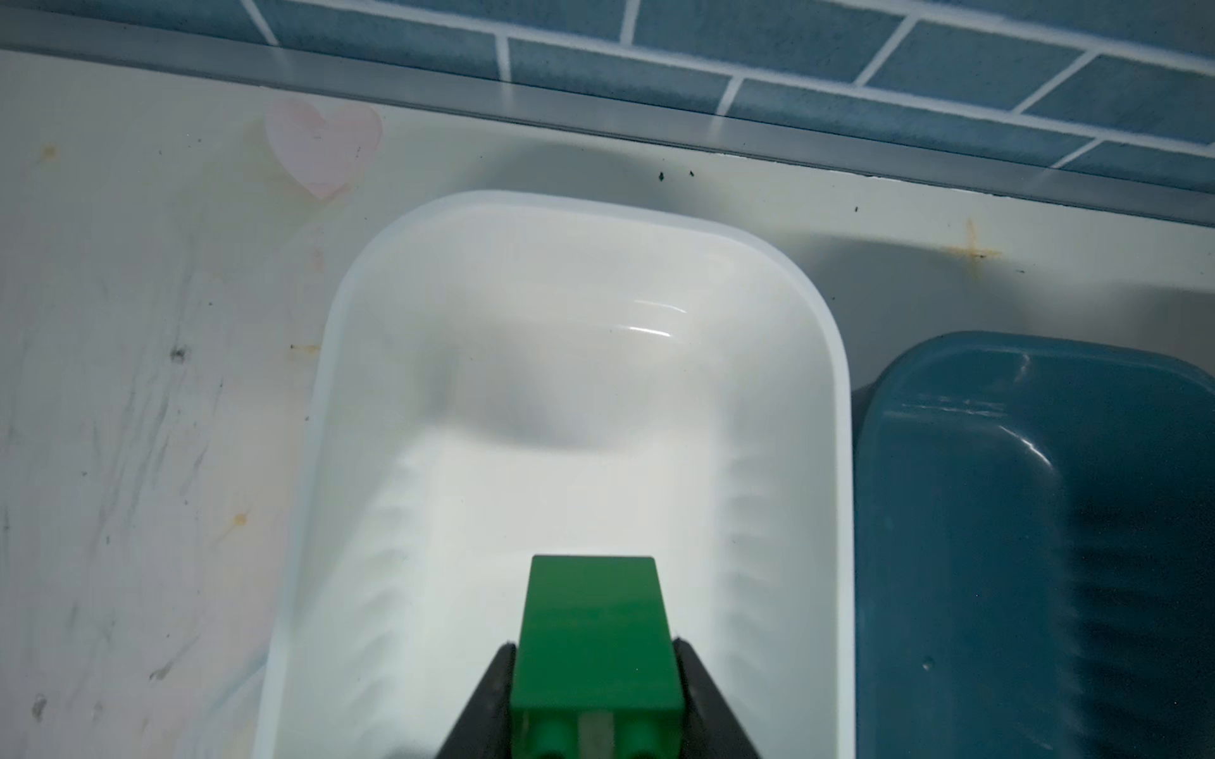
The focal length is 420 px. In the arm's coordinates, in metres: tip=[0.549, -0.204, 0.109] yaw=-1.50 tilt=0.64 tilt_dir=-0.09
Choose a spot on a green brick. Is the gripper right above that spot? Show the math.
Green brick: pixel (591, 611)
Where the gripper would land: (587, 660)
Offset right in the picture ≈ 0.000 m
Offset up in the picture ≈ 0.011 m
Picture right, in the arm's axes = (cos(yaw), sin(yaw)) = (cos(-1.50), sin(-1.50)) = (0.071, -0.997)
Picture up, in the arm's axes = (-sin(yaw), cos(yaw)) = (0.997, 0.071)
Move = offset right · picture right + offset up · picture up = 0.000 · (0.071, -0.997) + 0.011 · (0.997, 0.071) = (0.011, 0.001) m
Target = tip + move = (0.549, -0.204) + (0.011, 0.001) = (0.560, -0.203) m
Length of the move = √(0.011² + 0.001²) = 0.011 m
Lined up (within 0.02 m)? 0.011 < 0.02, so yes
